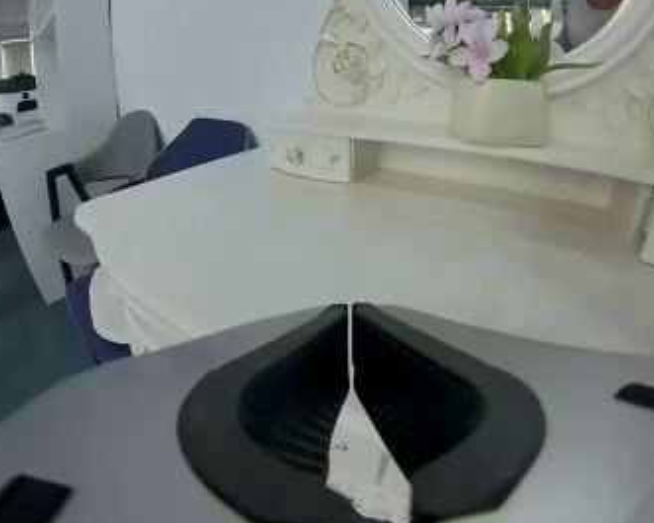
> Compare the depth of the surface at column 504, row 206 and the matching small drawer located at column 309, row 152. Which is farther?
It's the matching small drawer located at column 309, row 152.
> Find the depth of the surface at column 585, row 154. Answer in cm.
It's about 26.3 cm away.
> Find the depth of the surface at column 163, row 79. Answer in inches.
Approximately 31.6 in.
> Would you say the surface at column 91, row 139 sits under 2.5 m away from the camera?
yes
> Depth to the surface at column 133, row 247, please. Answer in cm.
The surface at column 133, row 247 sits about 30.9 cm away.
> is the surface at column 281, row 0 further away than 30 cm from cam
yes
